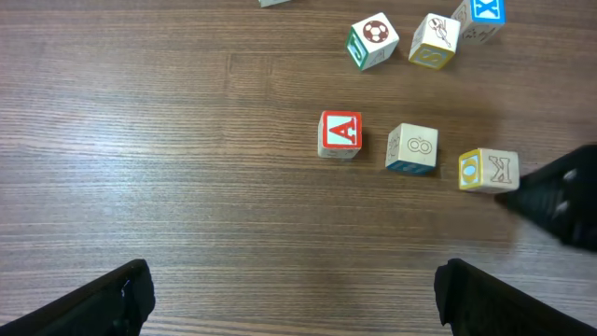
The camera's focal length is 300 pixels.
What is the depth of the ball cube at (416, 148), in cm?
22.5
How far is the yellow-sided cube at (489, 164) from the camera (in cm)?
23.7
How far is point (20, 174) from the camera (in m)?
0.238
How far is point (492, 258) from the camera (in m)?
0.242
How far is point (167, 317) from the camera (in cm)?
22.2
